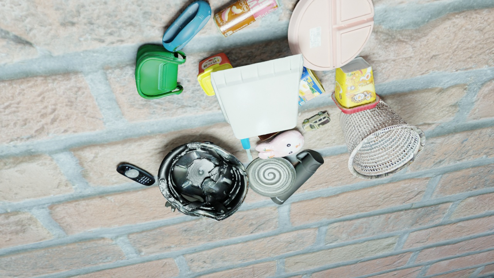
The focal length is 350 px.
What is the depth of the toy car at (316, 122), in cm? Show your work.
Edge pixels: (303, 128), (329, 114)
Real span across the view ≈ 9.3 cm
Apparent span = √((329 − 303)² + (128 − 114)²) = 30 px
Distance = focal length × real span ÷ apparent span = 350 × 9.3 ÷ 30 = 108.5 cm
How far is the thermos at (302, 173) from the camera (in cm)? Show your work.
Edge pixels: (317, 151), (272, 200)
Real span across the view ≈ 24.1 cm
Apparent span = √((317 − 272)² + (200 − 151)²) = 67 px
Distance = focal length × real span ÷ apparent span = 350 × 24.1 ÷ 67 = 125.9 cm
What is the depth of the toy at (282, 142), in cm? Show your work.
Edge pixels: (258, 156), (303, 136)
Real span across the view ≈ 15.8 cm
Apparent span = √((303 − 258)² + (156 − 136)²) = 49 px
Distance = focal length × real span ÷ apparent span = 350 × 15.8 ÷ 49 = 112.9 cm
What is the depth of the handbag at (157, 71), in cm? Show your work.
Edge pixels: (158, 44), (158, 98)
Real span across the view ≈ 13.2 cm
Apparent span = 98 − 44 = 54 px
Distance = focal length × real span ÷ apparent span = 350 × 13.2 ÷ 54 = 85.6 cm
